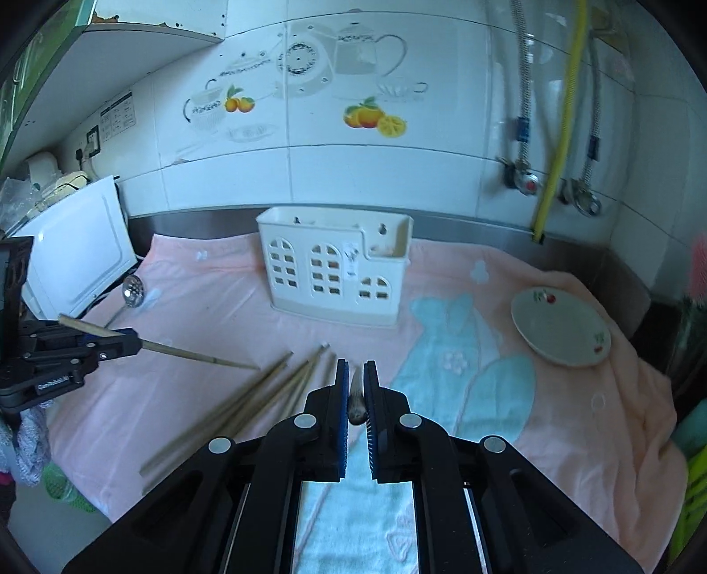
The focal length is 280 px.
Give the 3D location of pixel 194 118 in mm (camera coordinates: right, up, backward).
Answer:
(-314, 341, -400)

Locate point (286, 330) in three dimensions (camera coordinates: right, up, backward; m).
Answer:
(-0.092, -0.059, -0.369)

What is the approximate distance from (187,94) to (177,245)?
1.116ft

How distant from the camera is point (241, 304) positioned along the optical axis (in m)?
0.414

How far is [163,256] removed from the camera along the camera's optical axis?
53.3 centimetres

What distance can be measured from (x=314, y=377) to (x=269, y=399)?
5.9cm

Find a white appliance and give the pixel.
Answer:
[81, 254]

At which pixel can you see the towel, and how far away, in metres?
(450, 368), 0.313 metres

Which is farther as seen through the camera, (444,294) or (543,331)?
(444,294)

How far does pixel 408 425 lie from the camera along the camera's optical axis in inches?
2.94

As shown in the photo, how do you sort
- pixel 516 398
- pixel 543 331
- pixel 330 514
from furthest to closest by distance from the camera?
pixel 543 331 > pixel 516 398 > pixel 330 514

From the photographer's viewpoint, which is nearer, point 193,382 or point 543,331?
point 193,382

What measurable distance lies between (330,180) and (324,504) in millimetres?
459

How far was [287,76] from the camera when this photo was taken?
0.349 metres

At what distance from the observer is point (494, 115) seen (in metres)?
0.332

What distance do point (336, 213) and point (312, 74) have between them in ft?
0.833

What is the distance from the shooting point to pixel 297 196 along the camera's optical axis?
47.5cm

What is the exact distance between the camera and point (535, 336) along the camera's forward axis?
0.335 m

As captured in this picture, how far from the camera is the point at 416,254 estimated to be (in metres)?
0.454

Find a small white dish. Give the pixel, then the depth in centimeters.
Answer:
(561, 326), 34.9 centimeters
